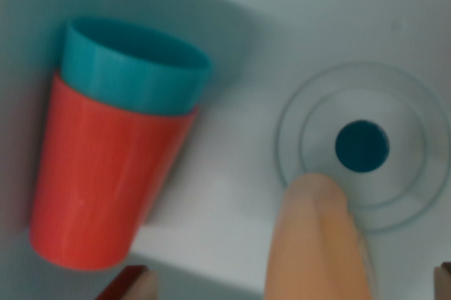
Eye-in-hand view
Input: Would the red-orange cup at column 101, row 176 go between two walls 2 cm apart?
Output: no
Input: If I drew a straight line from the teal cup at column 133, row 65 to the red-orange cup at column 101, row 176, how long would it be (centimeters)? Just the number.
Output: 3.4
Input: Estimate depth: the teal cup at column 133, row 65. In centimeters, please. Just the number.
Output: 14.7
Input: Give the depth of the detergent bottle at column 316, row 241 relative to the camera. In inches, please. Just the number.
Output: 5.6
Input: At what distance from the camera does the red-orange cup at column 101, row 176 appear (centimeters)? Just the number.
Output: 15.7
